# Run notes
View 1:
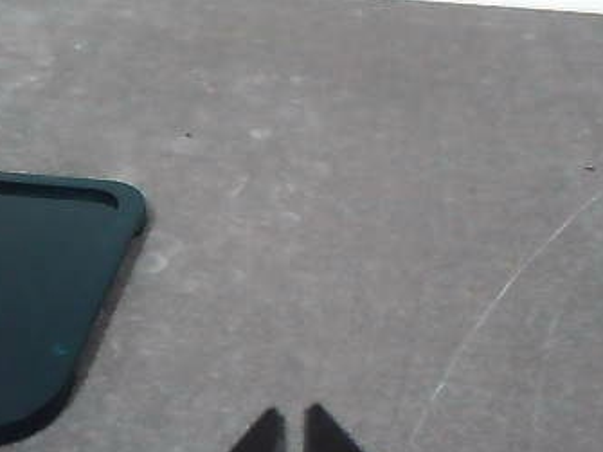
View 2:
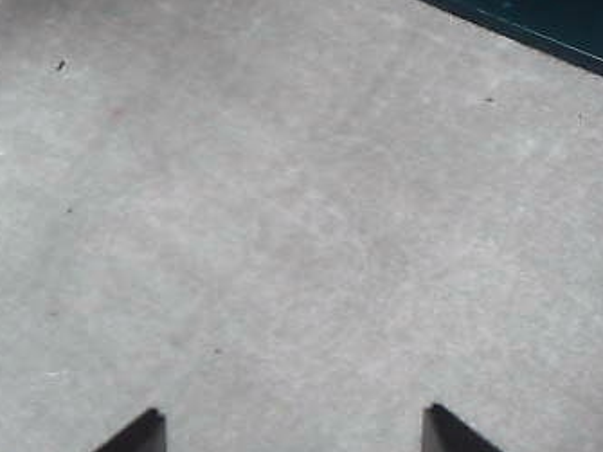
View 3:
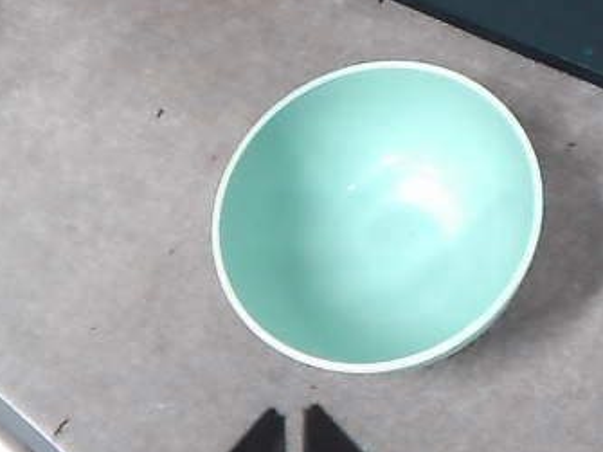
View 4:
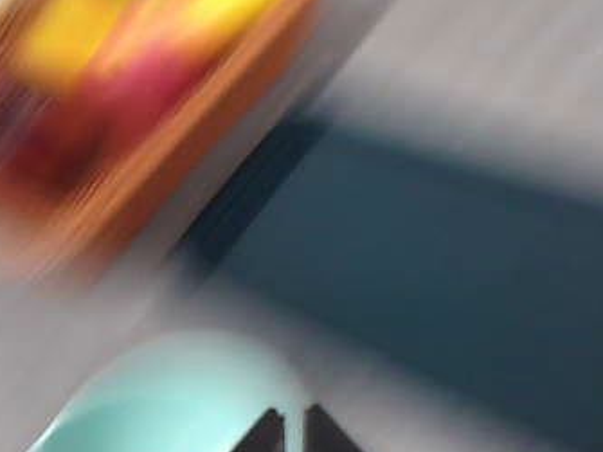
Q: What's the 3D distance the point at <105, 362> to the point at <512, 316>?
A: 21.1 cm
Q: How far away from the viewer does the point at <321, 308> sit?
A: 42.0 cm
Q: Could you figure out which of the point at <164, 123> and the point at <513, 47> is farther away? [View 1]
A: the point at <513, 47>
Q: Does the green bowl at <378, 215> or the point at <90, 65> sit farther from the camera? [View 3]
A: the point at <90, 65>
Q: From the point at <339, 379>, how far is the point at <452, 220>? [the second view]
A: 7.3 cm
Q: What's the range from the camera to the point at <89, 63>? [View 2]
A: 38.0 cm
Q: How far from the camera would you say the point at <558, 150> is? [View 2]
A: 30.7 cm
